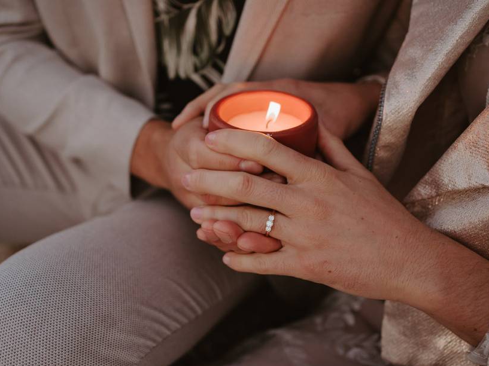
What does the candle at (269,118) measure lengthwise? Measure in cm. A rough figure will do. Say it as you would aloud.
seven centimetres
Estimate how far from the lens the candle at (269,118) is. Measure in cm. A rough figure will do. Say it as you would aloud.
thirty-eight centimetres
